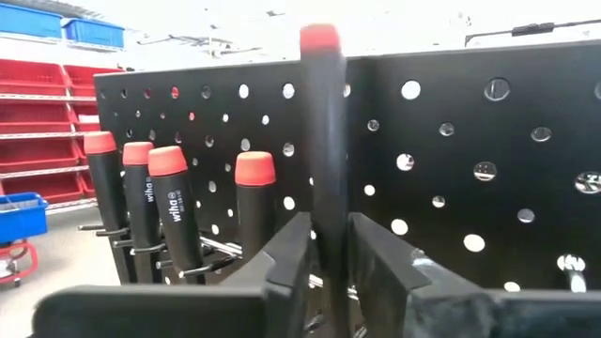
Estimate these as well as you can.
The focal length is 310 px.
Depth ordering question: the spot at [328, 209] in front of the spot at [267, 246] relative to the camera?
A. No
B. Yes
A.
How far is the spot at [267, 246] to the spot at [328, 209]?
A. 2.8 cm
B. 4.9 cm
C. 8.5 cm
A.
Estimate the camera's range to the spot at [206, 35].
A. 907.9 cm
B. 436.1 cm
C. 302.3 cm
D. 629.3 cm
B.
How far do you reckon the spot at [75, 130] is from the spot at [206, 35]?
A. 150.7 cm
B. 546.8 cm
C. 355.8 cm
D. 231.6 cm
D.
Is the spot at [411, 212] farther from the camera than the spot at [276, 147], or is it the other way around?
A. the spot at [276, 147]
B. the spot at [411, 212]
A.
